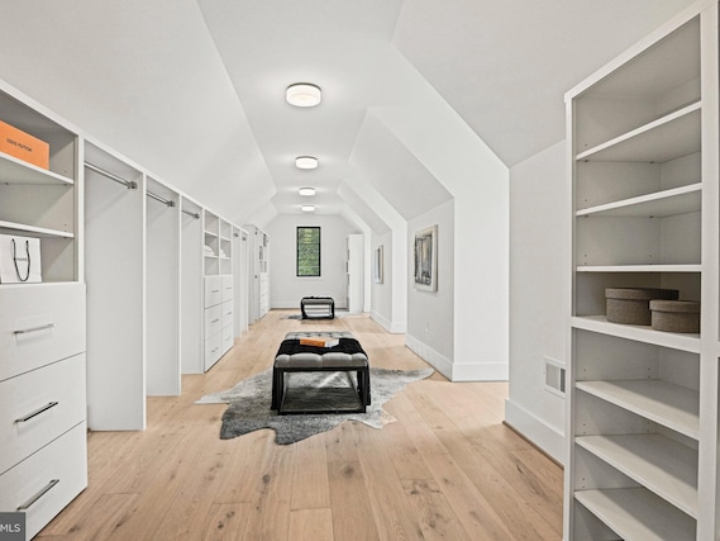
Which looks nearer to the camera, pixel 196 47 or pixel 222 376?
pixel 196 47

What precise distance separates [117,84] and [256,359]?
150 inches

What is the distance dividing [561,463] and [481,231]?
259 centimetres

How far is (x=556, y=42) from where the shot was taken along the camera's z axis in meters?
2.21

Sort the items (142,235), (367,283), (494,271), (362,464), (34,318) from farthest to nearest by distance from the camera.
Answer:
1. (367,283)
2. (494,271)
3. (142,235)
4. (362,464)
5. (34,318)

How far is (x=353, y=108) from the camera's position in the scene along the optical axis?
4.42 meters

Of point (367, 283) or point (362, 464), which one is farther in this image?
point (367, 283)

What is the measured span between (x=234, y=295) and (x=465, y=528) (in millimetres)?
5993

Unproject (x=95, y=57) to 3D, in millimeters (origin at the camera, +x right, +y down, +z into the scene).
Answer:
(-1369, -1100, 2435)

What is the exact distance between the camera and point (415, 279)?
646cm

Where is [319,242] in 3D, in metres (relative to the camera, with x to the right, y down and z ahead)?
(-1.14, -0.78, 13.38)

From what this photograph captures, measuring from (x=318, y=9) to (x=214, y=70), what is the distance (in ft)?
3.51

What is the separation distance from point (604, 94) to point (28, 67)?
2529 mm

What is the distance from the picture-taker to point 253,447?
2.96 metres

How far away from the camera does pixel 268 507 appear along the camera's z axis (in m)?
2.22

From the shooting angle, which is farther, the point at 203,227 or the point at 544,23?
the point at 203,227

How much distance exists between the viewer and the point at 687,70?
169 centimetres

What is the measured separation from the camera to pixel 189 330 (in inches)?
197

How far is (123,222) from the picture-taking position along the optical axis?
10.6 feet

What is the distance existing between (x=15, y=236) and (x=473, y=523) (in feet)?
7.88

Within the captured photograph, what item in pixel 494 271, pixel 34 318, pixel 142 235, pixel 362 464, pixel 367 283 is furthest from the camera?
pixel 367 283

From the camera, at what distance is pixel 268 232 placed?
13.2 m

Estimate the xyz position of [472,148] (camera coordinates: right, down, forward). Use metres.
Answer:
(1.07, -1.16, 4.61)
